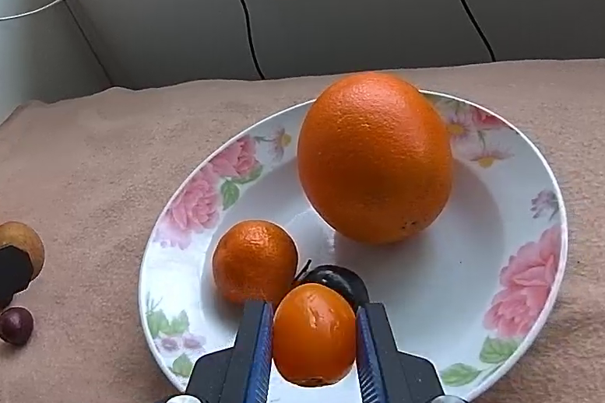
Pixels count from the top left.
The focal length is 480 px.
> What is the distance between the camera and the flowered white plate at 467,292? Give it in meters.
Approx. 0.175 m.
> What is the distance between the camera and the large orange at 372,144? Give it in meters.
Approx. 0.175 m.
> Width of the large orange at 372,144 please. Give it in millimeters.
Approx. 62 mm.
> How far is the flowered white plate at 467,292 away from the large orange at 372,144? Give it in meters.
Approx. 0.067 m.
